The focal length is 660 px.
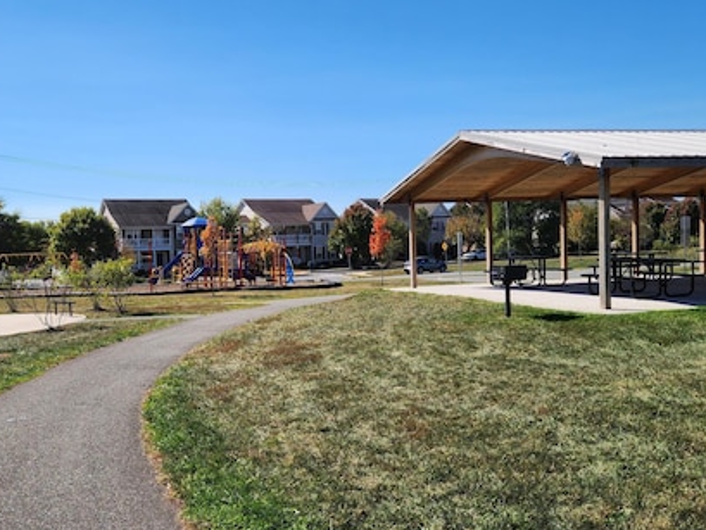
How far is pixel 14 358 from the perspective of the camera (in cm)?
1231

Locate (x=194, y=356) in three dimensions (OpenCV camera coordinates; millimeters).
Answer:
(-2855, 1645, 11623)

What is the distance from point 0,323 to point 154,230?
5076cm

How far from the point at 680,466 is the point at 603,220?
8.15 m

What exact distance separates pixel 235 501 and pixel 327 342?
6844mm

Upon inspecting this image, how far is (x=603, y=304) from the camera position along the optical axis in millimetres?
12852

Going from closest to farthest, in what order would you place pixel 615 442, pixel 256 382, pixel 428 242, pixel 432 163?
pixel 615 442 → pixel 256 382 → pixel 432 163 → pixel 428 242

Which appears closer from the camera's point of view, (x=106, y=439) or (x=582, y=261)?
(x=106, y=439)

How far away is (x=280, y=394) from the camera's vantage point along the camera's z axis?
842 centimetres

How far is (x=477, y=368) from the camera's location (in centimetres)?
921

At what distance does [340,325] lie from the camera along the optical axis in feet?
44.0

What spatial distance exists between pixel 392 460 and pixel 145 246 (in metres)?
66.8

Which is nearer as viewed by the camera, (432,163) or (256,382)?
(256,382)

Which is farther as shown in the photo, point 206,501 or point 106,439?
point 106,439

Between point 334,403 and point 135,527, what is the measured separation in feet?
11.9

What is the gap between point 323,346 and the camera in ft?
37.7

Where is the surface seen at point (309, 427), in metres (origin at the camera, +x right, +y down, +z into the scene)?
(-0.46, 1.71, 6.91)

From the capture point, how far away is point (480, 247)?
7541cm

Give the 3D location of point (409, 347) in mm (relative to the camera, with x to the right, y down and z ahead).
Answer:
(896, 1336, 10778)

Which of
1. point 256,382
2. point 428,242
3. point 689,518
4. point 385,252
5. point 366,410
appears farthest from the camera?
point 428,242

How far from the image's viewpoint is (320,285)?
37036 mm

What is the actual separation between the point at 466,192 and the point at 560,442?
16.1 meters

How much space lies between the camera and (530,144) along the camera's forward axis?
13899 mm
